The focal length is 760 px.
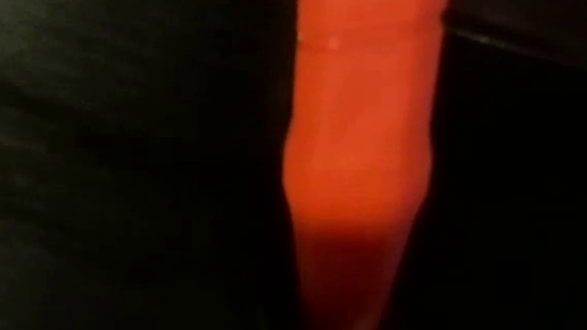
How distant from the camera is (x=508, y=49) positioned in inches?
6.21

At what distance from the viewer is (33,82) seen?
14.9cm

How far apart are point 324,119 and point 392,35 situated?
17 mm

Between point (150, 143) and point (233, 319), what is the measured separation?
48mm

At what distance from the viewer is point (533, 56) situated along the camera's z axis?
0.521ft

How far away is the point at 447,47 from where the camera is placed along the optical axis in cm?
15.6

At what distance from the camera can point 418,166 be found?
0.136 m

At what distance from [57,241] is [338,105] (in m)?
0.073

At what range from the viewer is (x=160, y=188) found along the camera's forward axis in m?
0.161

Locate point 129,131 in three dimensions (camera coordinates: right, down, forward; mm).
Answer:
(-34, -7, 155)

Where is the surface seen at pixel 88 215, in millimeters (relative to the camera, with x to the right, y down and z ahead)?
(-45, 11, 162)

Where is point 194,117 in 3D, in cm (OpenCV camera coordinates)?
(-2.0, -1.0, 15.6)

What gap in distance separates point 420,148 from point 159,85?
53 millimetres

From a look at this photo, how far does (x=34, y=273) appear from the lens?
0.544 ft

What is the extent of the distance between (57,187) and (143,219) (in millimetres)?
20

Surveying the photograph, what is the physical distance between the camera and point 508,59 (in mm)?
159

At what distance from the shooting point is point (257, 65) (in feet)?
0.503
